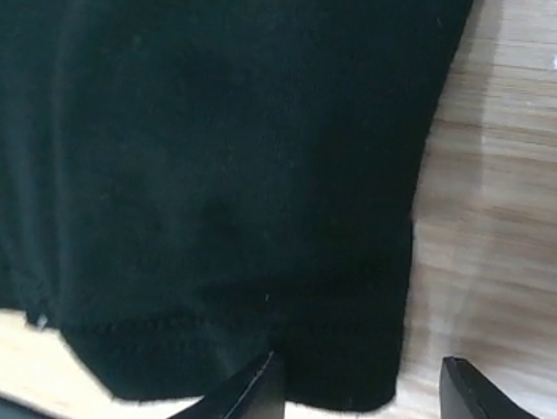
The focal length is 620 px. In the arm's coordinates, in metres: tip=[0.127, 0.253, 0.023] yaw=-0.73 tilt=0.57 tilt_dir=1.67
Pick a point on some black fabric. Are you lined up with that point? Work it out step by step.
Black fabric: pixel (188, 107)
Spot straight below the gripper: (367, 365)
Error right in the picture ≈ -0.043 m
Error up in the picture ≈ 0.059 m
Picture right, in the arm's axes = (cos(yaw), sin(yaw)) = (cos(-0.73), sin(-0.73)) = (0.745, -0.667)
Picture up, in the arm's axes = (-sin(yaw), cos(yaw)) = (0.667, 0.745)
Move = error right * picture right + error up * picture up = -0.043 * (0.745, -0.667) + 0.059 * (0.667, 0.745) = (0.007, 0.073) m
Target = tip + move = (0.127, 0.253) + (0.007, 0.073) = (0.134, 0.326) m
Length of the move = sqrt(0.007^2 + 0.073^2) = 0.073 m
Lined up (within 0.02 m)? 0.073 >= 0.02, so no
